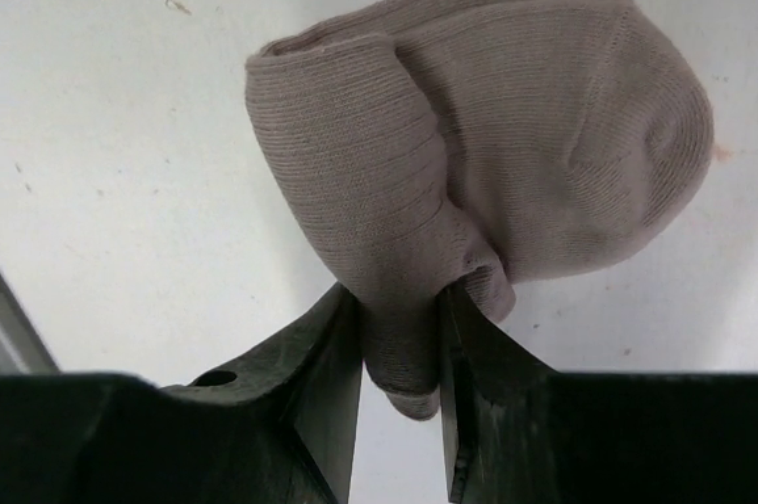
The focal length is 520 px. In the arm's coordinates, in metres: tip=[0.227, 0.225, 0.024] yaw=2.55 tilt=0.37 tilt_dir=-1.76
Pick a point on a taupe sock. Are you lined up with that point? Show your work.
Taupe sock: at (494, 127)
Going straight down, the gripper lands at: (400, 280)
Gap right in the image ≈ 0.023 m
Gap up in the image ≈ 0.048 m
Image right, in the arm's axes = (cos(yaw), sin(yaw)) = (cos(2.55), sin(2.55)) = (-0.830, 0.558)
Image up, in the arm's axes = (-sin(yaw), cos(yaw)) = (-0.558, -0.830)
Move = gap right * image right + gap up * image up = 0.023 * (-0.830, 0.558) + 0.048 * (-0.558, -0.830) = (-0.046, -0.027) m
Goal = tip + move = (0.227, 0.225) + (-0.046, -0.027) = (0.181, 0.198) m
Length of the move = sqrt((-0.046)^2 + (-0.027)^2) = 0.053 m
Lined up (within 0.02 m)? 0.053 >= 0.02, so no
